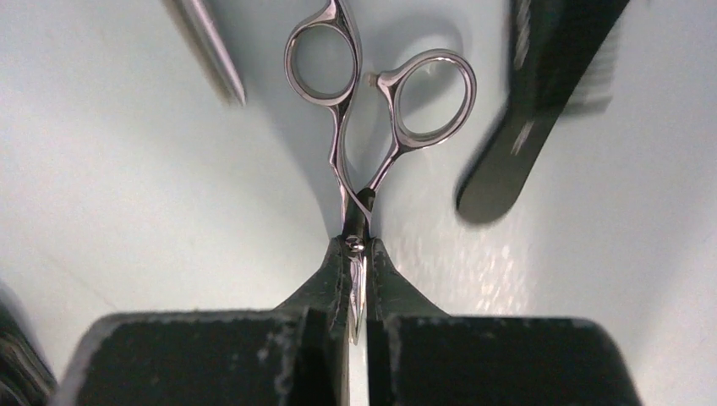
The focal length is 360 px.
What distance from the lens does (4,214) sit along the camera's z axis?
0.488 ft

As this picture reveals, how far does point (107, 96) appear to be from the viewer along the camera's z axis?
4.67 inches

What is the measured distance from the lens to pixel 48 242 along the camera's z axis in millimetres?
157

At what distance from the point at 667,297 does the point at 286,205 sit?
174 millimetres

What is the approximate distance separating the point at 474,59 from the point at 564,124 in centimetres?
3.8

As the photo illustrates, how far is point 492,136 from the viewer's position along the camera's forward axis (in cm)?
12.1

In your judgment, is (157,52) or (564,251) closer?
(157,52)

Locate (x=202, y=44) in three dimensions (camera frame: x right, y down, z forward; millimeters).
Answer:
(-47, -48, 107)

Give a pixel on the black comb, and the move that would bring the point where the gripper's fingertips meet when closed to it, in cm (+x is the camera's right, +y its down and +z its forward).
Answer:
(524, 110), offset (5.2, -4.7, -3.6)

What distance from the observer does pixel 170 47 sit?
4.30 inches

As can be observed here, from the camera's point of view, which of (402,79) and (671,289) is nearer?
(402,79)

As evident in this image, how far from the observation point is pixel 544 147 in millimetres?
123

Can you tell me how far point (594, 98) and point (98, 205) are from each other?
0.184 metres

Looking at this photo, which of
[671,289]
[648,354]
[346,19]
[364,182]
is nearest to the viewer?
[346,19]

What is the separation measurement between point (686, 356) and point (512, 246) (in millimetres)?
130

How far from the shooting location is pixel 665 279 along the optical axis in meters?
0.157

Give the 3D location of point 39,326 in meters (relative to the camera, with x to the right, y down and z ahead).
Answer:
(-0.172, 0.065, 0.192)

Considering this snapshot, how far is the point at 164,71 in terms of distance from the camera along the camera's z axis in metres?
0.113
